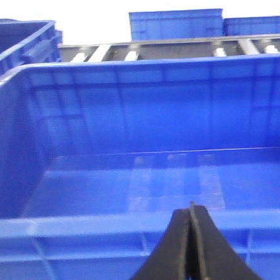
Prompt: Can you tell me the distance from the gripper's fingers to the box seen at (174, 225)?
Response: Approximately 2.2cm.

